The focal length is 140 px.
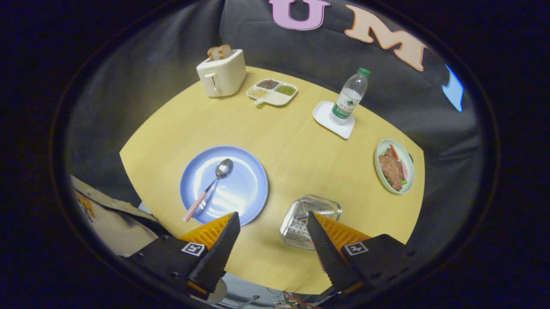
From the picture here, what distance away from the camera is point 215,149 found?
0.32 m

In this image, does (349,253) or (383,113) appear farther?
(383,113)

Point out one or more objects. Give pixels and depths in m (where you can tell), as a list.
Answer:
- spoon (220, 174): 0.313 m
- cardboard box (107, 219)
- water bottle (350, 96)
- blue plate (240, 189): 0.309 m
- cream toaster (221, 73): 0.331 m
- wire cutlery holder (300, 214)

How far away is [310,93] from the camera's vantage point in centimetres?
47.4

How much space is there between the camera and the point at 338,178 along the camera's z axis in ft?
1.10

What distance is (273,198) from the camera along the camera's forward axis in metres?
0.31

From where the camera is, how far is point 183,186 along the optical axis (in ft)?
0.91

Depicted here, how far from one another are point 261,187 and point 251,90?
1.271 ft

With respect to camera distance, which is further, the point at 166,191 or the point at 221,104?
the point at 221,104

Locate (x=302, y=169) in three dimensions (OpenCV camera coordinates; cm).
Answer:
(6.0, 2.7, 34.3)

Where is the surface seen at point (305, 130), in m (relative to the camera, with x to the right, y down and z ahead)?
(0.079, -0.098, 0.394)

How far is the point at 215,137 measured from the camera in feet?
1.23

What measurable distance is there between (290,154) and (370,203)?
0.888 feet

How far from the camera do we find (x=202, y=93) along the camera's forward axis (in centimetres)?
46.6

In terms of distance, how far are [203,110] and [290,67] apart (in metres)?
0.47

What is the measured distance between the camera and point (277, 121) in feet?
1.33

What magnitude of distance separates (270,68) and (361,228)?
850 mm

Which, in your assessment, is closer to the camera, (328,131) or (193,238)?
(193,238)
